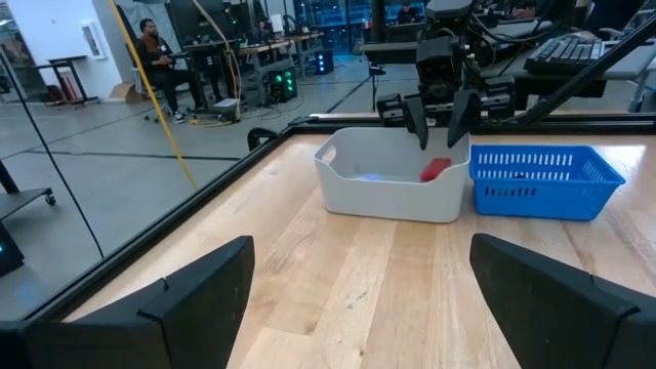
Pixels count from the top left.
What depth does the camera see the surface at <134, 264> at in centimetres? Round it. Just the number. 40
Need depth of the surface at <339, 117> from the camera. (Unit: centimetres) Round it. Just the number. 85
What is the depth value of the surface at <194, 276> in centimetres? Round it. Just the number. 8
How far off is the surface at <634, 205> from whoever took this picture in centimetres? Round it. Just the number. 40
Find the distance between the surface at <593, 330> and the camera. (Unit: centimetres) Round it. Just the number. 6
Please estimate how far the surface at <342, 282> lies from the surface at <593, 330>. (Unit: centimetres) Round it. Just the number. 29
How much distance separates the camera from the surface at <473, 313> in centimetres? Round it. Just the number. 29
